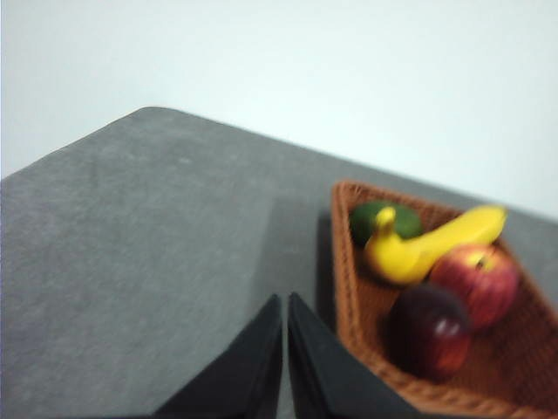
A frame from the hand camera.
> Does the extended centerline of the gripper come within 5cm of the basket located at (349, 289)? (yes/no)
No
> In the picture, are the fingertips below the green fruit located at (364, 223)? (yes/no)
Yes.
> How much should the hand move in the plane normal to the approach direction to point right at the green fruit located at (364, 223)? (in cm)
Go 8.3cm to the right and 8.9cm down.
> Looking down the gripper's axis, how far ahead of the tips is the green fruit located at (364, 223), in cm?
28.2cm forward.
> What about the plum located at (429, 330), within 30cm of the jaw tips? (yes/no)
Yes
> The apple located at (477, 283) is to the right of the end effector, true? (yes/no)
Yes
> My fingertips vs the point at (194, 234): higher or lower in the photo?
The fingertips are lower in the photo.
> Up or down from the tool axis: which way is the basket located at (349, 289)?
Shift down.
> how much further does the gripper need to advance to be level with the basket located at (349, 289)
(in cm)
Estimated 14.0cm.
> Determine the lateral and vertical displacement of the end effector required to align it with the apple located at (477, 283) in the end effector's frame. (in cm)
It's 15.7cm to the right and 10.1cm down in the gripper's frame.
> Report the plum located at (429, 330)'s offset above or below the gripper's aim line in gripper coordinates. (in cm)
The TCP, moving up or down in the tool frame to center on the plum located at (429, 330), needs to go 10.4cm down.
